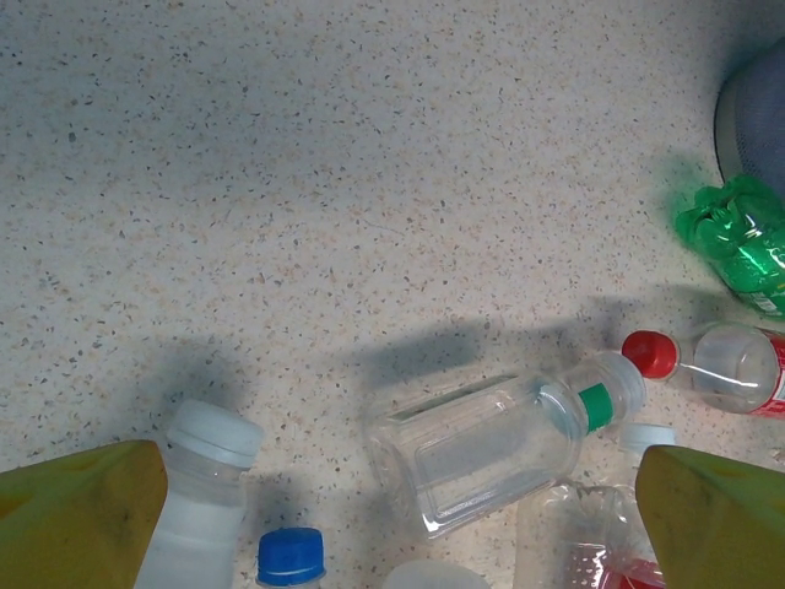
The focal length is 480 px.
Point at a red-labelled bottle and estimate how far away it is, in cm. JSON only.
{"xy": [729, 365], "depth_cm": 30.2}
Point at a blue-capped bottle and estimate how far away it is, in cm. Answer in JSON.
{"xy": [290, 551], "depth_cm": 21.5}
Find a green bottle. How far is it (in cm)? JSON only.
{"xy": [734, 226], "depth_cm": 33.0}
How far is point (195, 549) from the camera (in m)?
0.185
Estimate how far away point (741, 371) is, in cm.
29.9
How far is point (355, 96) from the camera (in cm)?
30.2
